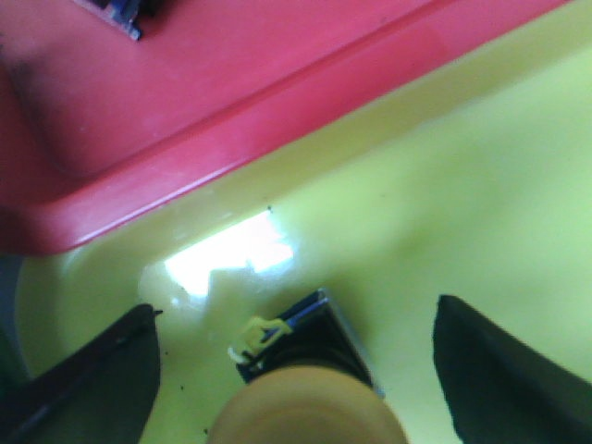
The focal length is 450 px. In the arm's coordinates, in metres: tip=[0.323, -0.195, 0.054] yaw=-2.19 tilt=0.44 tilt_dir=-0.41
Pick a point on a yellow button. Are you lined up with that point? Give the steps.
Yellow button: pixel (305, 402)
Spot straight below the gripper: (301, 335)
Error right in the picture ≈ 0.004 m
Error up in the picture ≈ -0.003 m
Picture right, in the arm's axes = (cos(yaw), sin(yaw)) = (cos(-2.19), sin(-2.19)) = (-0.580, -0.814)
Picture up, in the arm's axes = (-sin(yaw), cos(yaw)) = (0.814, -0.580)
Move = error right × picture right + error up × picture up = 0.004 × (-0.580, -0.814) + (-0.003) × (0.814, -0.580) = (-0.005, -0.002) m
Goal = tip + move = (0.323, -0.195) + (-0.005, -0.002) = (0.318, -0.197) m
Length of the move = √((-0.005)² + (-0.002)²) = 0.005 m
Lined up (within 0.02 m)? 0.005 < 0.02, so yes
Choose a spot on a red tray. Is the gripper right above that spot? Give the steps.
Red tray: pixel (186, 103)
Spot straight below the gripper: (301, 335)
Error right in the picture ≈ -0.039 m
Error up in the picture ≈ 0.073 m
Picture right, in the arm's axes = (cos(yaw), sin(yaw)) = (cos(-2.19), sin(-2.19)) = (-0.580, -0.814)
Picture up, in the arm's axes = (-sin(yaw), cos(yaw)) = (0.814, -0.580)
Move = error right × picture right + error up × picture up = -0.039 × (-0.580, -0.814) + 0.073 × (0.814, -0.580) = (0.082, -0.011) m
Goal = tip + move = (0.323, -0.195) + (0.082, -0.011) = (0.405, -0.206) m
Length of the move = √(0.082² + (-0.011)²) = 0.083 m
Lined up (within 0.02 m)? 0.083 ≥ 0.02, so no
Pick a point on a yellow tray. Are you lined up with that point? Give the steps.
Yellow tray: pixel (444, 213)
Spot straight below the gripper: (301, 335)
Error right in the picture ≈ 0.046 m
Error up in the picture ≈ 0.033 m
Picture right, in the arm's axes = (cos(yaw), sin(yaw)) = (cos(-2.19), sin(-2.19)) = (-0.580, -0.814)
Picture up, in the arm's axes = (-sin(yaw), cos(yaw)) = (0.814, -0.580)
Move = error right × picture right + error up × picture up = 0.046 × (-0.580, -0.814) + 0.033 × (0.814, -0.580) = (0.000, -0.057) m
Goal = tip + move = (0.323, -0.195) + (0.000, -0.057) = (0.323, -0.252) m
Length of the move = √(0.000² + (-0.057)²) = 0.057 m
Lined up (within 0.02 m)? 0.057 ≥ 0.02, so no
